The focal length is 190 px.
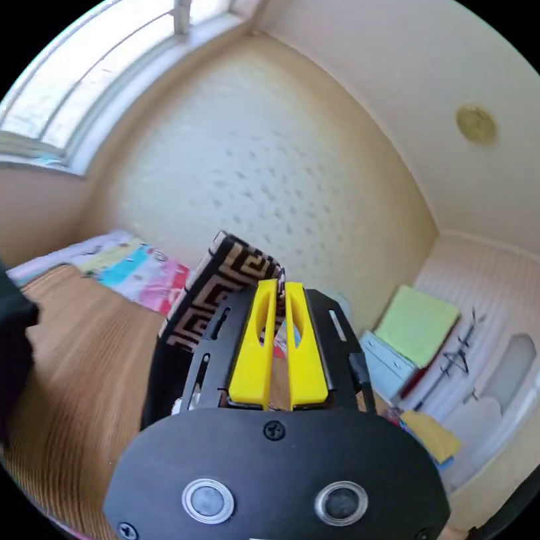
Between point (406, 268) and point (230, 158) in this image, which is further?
point (406, 268)

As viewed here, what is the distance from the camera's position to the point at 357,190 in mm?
1840

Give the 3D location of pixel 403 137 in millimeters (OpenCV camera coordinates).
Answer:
(1687, -1794, 1703)

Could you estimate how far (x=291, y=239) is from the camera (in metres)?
1.742

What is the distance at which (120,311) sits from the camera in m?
0.594

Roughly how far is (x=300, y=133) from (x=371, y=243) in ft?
4.777

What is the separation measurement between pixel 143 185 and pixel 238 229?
933mm

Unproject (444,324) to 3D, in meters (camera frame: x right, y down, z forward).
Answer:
(2.059, 0.609, 1.532)

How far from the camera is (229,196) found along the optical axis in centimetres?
152.8

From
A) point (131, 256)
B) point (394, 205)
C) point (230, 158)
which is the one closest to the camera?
point (131, 256)

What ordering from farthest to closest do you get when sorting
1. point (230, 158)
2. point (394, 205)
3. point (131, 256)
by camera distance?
point (394, 205), point (230, 158), point (131, 256)

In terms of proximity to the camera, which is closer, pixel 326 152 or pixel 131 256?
pixel 131 256

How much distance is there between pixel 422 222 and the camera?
7.303 feet

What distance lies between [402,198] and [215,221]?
236.2 centimetres

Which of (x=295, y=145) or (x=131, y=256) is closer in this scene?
(x=131, y=256)

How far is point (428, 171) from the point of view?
1.794 metres

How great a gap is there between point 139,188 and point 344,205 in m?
1.943

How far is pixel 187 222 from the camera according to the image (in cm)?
146.9

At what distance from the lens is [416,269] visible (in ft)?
7.698

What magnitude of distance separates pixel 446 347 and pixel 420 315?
0.558m

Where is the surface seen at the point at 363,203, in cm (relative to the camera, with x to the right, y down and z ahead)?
(104.5, -77.6, 188.6)

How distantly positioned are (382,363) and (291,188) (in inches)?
87.47

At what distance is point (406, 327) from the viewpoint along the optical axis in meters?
1.931
